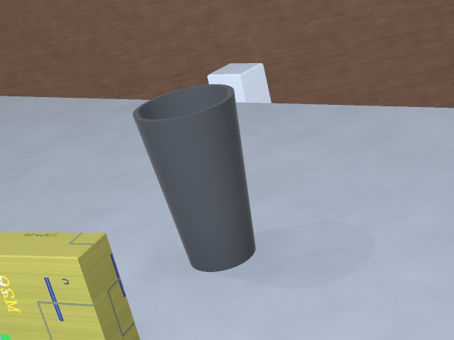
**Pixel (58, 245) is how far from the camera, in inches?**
15.2 inches.

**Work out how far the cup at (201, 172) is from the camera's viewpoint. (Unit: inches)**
18.0 inches.

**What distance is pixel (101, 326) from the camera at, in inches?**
15.1 inches.

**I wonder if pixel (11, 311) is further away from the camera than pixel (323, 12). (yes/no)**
No.

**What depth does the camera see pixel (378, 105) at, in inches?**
128.7 inches.

